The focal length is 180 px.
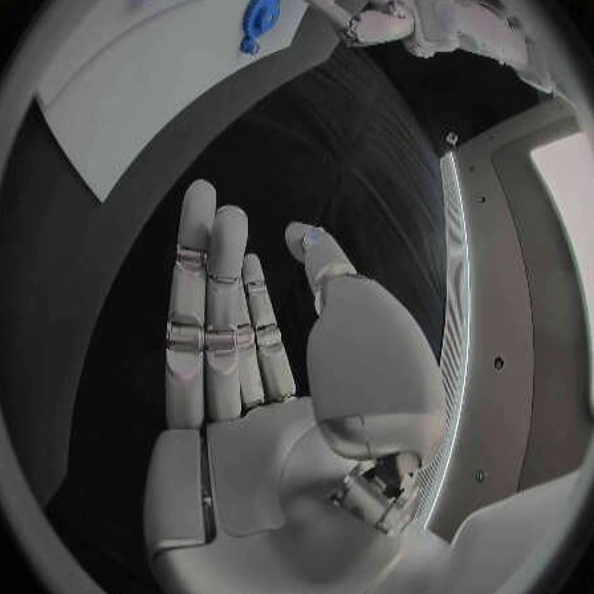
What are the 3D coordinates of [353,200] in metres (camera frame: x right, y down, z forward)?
(0.312, -0.426, 0.899)

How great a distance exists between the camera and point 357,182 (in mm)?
932

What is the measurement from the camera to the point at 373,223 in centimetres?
97.7

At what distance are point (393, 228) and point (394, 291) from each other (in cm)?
35.9

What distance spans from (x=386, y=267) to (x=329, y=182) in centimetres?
54.2

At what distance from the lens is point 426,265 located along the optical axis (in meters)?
1.353

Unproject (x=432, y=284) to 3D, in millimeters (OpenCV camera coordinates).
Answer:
(1306, -96, 1412)

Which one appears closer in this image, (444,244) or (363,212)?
(363,212)

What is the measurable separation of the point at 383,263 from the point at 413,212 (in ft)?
2.317

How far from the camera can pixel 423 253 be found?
4.384 feet

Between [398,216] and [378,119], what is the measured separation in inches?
30.40

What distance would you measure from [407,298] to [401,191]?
711 millimetres

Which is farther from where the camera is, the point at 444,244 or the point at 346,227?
the point at 444,244

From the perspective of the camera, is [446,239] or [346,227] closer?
[346,227]

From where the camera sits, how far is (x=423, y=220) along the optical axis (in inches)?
55.70

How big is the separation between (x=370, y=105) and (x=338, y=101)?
51.1 cm

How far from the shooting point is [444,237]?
1789 millimetres

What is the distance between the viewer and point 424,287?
130.6cm

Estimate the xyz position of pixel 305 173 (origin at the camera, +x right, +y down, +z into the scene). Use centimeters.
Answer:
(3.9, -44.9, 72.9)

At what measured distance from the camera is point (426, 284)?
1326 millimetres

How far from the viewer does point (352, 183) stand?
2.970ft
